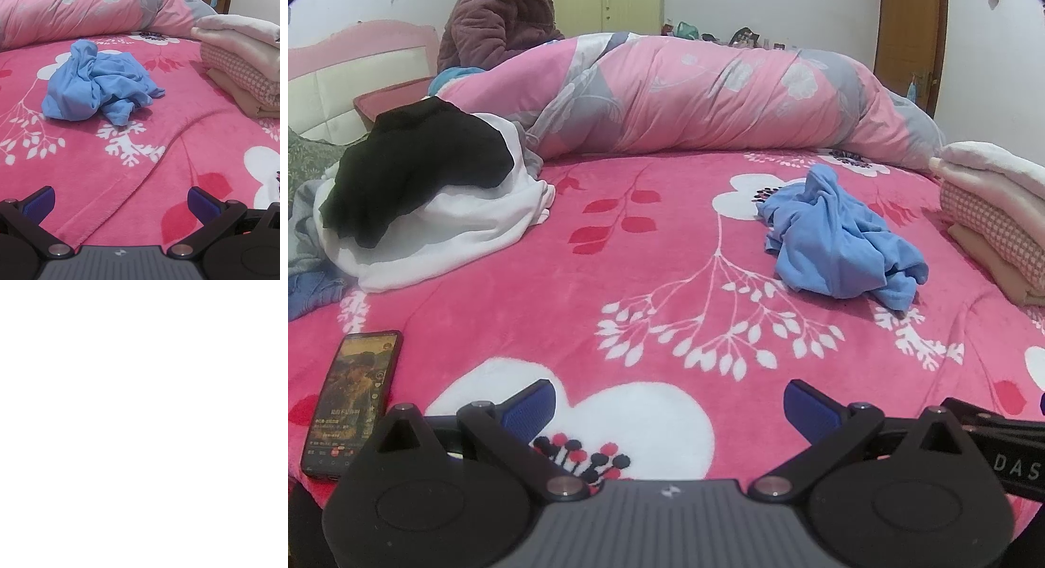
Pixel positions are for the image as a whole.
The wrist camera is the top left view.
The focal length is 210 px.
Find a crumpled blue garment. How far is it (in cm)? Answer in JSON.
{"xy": [98, 85], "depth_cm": 31.8}
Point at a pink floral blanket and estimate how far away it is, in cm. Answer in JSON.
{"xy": [88, 162], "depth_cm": 26.6}
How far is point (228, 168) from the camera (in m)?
0.276
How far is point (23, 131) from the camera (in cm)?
30.6
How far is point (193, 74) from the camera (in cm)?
54.9
